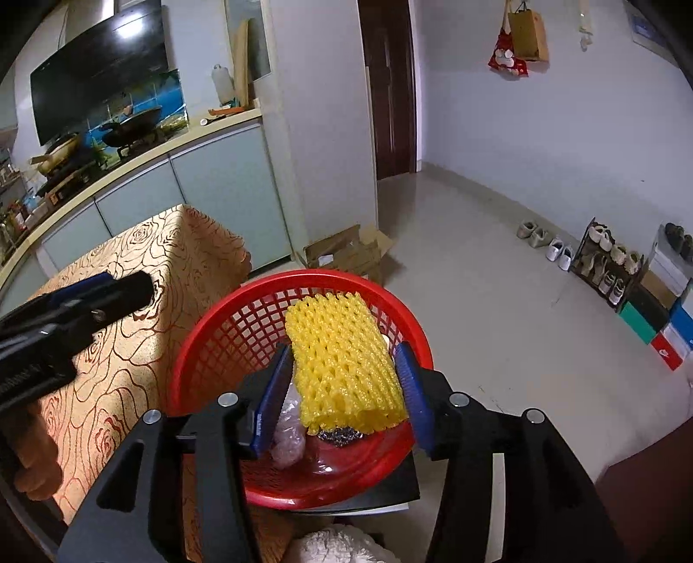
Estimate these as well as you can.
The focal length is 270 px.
**In terms of distance to the camera, which is greater: the point at (540, 347) or the point at (419, 378)?**
point at (540, 347)

**how far away is the point at (410, 394) from the camera in this shot
Measure in m.**
0.09

**What's the distance to the point at (369, 361) from the camera position? Measure in m.**
0.11

**The point at (206, 353) vs the point at (248, 137): is the first one nearer the camera?**
Yep.

**I want to know how far the point at (254, 399) is from the camera. Measure in m.**
0.07

